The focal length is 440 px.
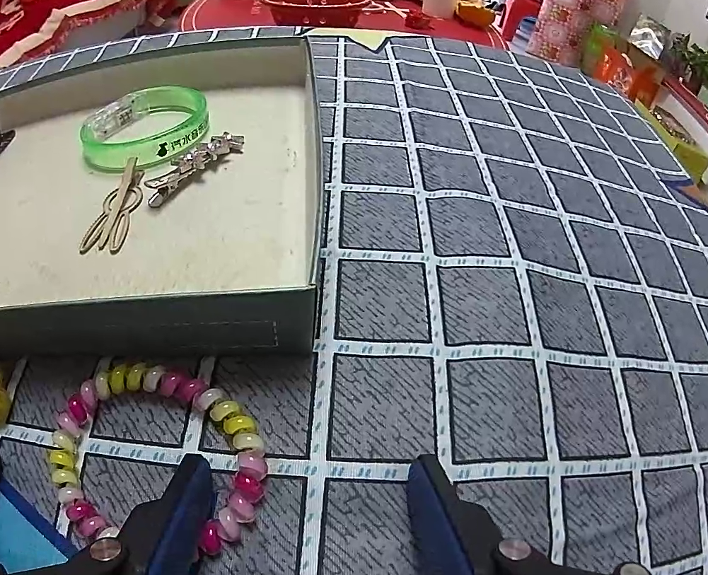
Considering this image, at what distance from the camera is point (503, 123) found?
0.869ft

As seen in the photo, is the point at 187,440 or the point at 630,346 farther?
the point at 630,346

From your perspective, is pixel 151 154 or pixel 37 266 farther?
pixel 151 154

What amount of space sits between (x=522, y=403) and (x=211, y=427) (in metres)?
0.104

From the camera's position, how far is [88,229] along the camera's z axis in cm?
17.1

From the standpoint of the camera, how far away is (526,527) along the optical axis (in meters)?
0.112

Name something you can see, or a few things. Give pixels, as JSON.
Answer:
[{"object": "beaded bracelet", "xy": [156, 440]}]

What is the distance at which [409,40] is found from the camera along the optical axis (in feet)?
1.144

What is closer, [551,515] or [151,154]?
[551,515]

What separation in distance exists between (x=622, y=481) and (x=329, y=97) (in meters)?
0.257

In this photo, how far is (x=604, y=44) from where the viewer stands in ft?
5.629

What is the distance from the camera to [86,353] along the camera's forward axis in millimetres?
130

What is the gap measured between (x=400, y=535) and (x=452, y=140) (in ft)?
0.680

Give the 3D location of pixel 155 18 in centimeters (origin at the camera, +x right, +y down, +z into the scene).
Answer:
(-94.3, -143.0, 175.3)

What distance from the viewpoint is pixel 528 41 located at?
207.4cm

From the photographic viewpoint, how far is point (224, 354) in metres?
0.137

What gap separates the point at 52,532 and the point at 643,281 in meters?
0.272

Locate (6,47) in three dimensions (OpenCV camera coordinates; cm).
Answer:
(-95.6, -76.9, 81.8)
